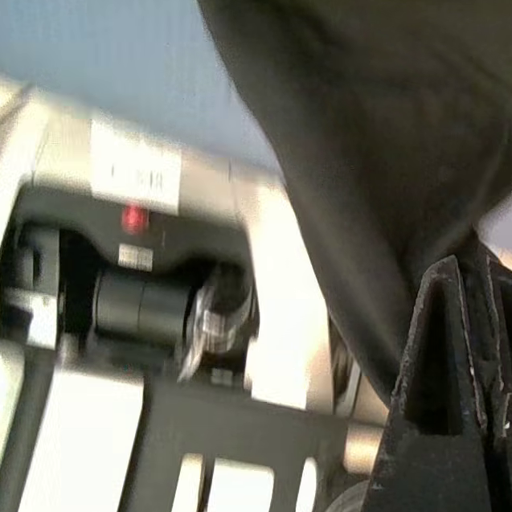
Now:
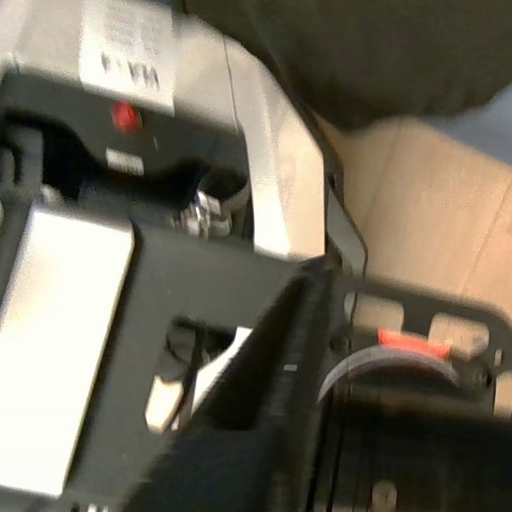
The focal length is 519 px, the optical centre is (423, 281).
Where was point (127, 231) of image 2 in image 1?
[138, 385]
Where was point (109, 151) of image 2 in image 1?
[121, 247]
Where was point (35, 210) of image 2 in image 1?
[55, 374]
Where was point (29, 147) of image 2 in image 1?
[47, 248]
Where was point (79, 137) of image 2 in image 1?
[92, 238]
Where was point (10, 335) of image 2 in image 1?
[37, 487]
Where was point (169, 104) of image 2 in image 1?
[173, 204]
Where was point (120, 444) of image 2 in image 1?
out of view
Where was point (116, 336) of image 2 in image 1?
[132, 482]
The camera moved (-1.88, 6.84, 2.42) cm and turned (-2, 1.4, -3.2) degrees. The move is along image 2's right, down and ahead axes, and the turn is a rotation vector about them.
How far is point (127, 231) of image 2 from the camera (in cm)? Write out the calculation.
Same point in image 1: (138, 385)
Lens distortion: small
With the camera's turn undone = (138, 385) rotated by (2, -1.4, 3.2) degrees = (118, 351)
Shift in y = 351 − 231 = 120 px
Pixels from centre = 351 − 281 = 70 px
Depth = (focal length × move down − pixels from centre × move ahead) / shift = (519 × 6.84 − 70 × 2.42) / 120 = (3549.96 − 169.4) / 120 = 3380.56 / 120 = 28.2 cm
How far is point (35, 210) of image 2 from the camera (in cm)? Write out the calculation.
Same point in image 1: (55, 374)
Lens distortion: small
With the camera's turn undone = (55, 374) rotated by (2, -1.4, 3.2) degrees = (33, 336)
Shift in y = 336 − 210 = 126 px
Pixels from centre = 336 − 281 = 55 px
Depth = (focal length × move down − pixels from centre × move ahead) / shift = (519 × 6.84 − 55 × 2.42) / 126 = (3549.96 − 133.1) / 126 = 3416.86 / 126 = 27.1 cm
